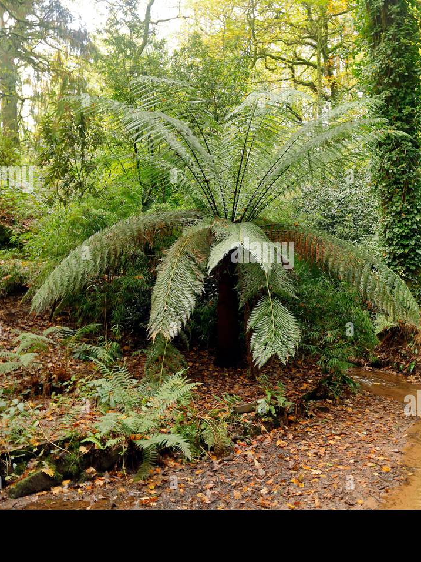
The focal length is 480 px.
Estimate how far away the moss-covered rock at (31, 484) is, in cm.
305.9
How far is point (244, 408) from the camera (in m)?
4.410
